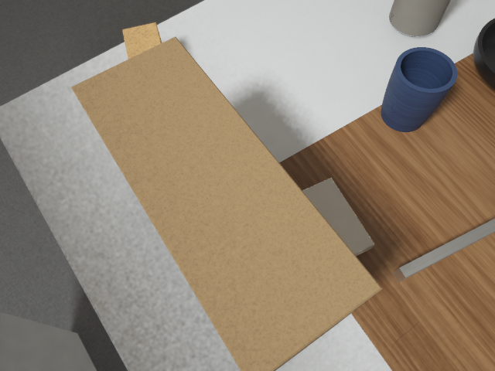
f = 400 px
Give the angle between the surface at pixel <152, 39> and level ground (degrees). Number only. 0
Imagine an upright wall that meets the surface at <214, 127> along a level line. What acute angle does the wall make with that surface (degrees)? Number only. 90
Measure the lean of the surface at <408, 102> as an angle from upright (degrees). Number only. 2
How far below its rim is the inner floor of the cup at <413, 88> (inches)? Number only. 2
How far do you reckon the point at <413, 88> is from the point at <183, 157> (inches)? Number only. 8
